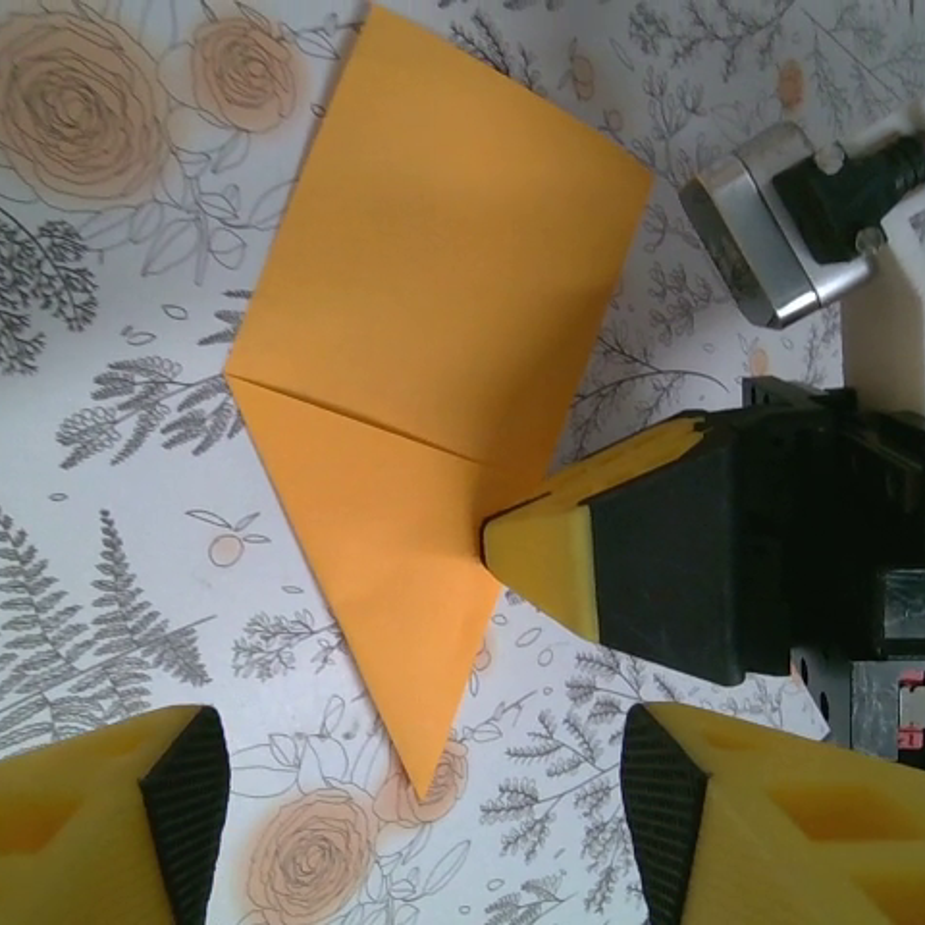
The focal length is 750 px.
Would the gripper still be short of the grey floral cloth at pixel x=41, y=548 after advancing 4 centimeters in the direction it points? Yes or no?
yes

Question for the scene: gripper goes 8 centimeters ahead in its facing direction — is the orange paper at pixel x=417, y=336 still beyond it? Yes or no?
yes

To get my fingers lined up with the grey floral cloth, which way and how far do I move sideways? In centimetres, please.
8.1 centimeters to the left

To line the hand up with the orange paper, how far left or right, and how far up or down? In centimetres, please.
0.0 centimeters to the left and 1.2 centimeters up

